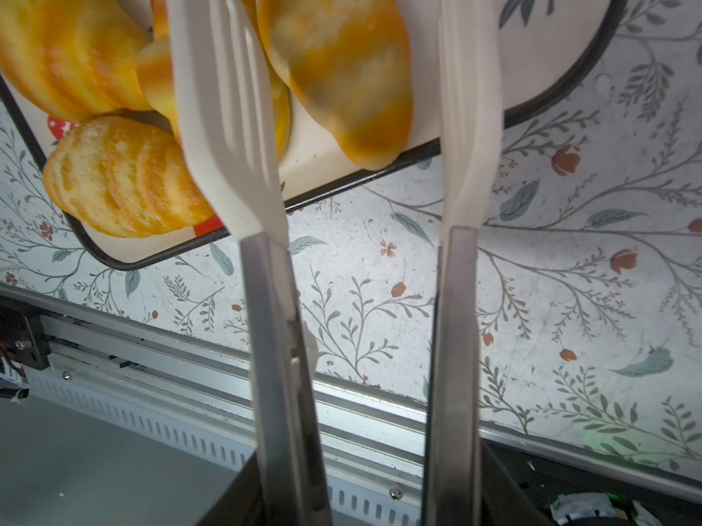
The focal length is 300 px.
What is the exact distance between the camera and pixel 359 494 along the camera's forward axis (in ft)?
0.825

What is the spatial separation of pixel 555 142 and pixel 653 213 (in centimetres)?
5.5

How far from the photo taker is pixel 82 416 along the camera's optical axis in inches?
14.23

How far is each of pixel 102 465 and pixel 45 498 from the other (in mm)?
196

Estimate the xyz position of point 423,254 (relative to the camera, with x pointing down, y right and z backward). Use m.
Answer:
(-0.005, 0.043, -0.171)

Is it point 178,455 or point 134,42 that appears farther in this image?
point 178,455

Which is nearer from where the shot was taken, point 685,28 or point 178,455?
point 685,28

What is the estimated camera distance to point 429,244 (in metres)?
0.168

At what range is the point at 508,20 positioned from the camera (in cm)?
12.2

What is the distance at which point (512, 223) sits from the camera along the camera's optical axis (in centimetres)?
15.0

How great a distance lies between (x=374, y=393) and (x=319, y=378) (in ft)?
0.143

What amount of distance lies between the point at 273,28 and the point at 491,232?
0.136 meters

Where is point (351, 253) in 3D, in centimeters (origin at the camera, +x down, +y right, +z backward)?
(-0.6, 0.1, -18.7)

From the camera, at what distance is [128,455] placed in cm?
35.7

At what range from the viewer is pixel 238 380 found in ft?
0.849

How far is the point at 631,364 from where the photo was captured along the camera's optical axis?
151mm

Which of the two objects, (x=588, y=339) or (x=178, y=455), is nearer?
(x=588, y=339)

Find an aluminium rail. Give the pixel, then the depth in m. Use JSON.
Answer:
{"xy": [184, 347], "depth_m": 0.268}
